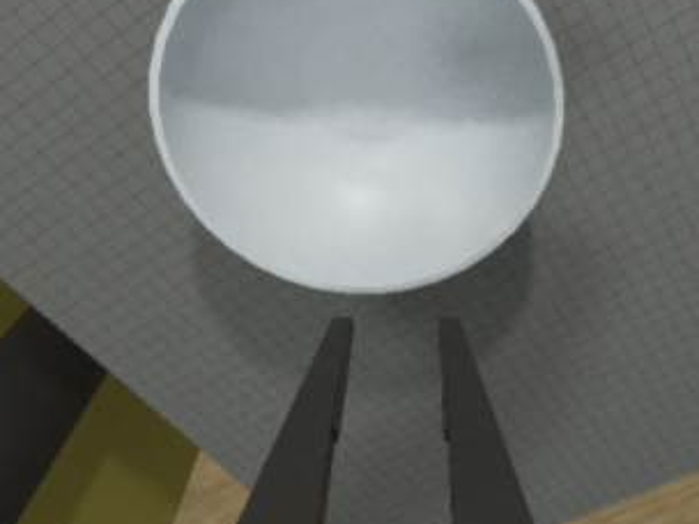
The z-distance from the camera to the bowl located at (357, 97) is 26 centimetres.
Comparing how far the spot at pixel (552, 318) and the spot at pixel (54, 497) are from the camera, the nearer is the spot at pixel (552, 318).
The depth of the spot at pixel (251, 279) is 33 centimetres.
Going straight from the bowl located at (357, 97) to the spot at pixel (552, 318) covers 16 centimetres.
The camera sees the spot at pixel (362, 148) at a depth of 28 centimetres.
In camera coordinates, the spot at pixel (546, 129) has a depth of 22 centimetres.
The distance of the spot at pixel (88, 175) from the spot at pixel (362, 148) is about 13 centimetres.
distance from the spot at pixel (378, 460) to the spot at pixel (54, 497) is roughly 40 centimetres
